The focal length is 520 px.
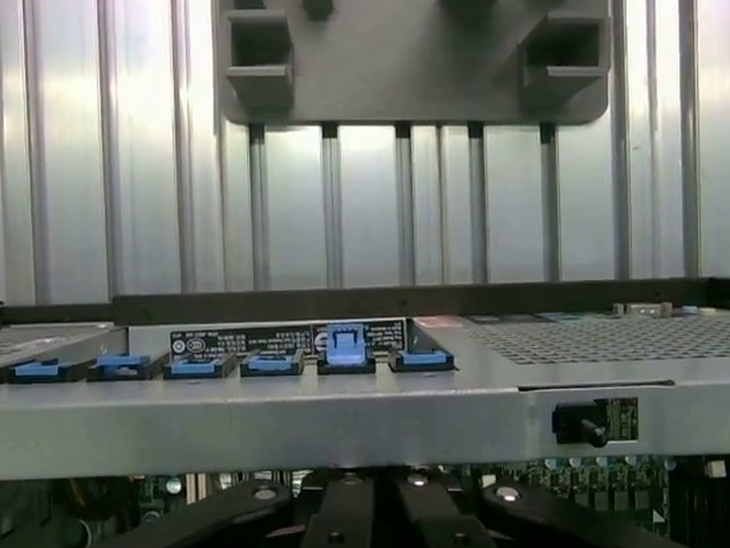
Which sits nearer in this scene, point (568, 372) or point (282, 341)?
point (568, 372)

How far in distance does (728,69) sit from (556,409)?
27.7 cm

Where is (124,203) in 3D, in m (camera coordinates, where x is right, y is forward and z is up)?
(-0.130, 0.277, 0.038)

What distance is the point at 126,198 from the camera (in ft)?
0.91

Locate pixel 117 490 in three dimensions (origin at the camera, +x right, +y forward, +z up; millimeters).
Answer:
(-105, 217, -92)

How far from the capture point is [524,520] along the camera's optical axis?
0.302ft

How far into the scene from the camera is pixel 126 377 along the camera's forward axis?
133mm

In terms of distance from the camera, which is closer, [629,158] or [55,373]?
[55,373]

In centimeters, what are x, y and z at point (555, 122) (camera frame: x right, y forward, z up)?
(10.4, 28.9, 8.3)

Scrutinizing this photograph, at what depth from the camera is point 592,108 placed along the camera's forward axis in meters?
0.29

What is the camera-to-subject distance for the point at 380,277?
11.21 inches

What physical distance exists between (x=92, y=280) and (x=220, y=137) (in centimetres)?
10.4

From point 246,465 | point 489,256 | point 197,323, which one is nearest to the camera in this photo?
point 246,465

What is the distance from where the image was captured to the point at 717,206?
294 millimetres

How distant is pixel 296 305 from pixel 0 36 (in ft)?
0.70

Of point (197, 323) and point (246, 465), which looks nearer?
point (246, 465)

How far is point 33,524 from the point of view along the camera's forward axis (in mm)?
187

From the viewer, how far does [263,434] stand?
0.375ft

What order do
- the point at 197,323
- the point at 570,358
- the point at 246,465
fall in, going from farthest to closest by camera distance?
the point at 197,323
the point at 570,358
the point at 246,465

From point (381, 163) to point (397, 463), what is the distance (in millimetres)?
198

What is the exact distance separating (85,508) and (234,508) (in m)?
0.15

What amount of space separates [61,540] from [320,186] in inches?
7.87

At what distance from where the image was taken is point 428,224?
11.28 inches
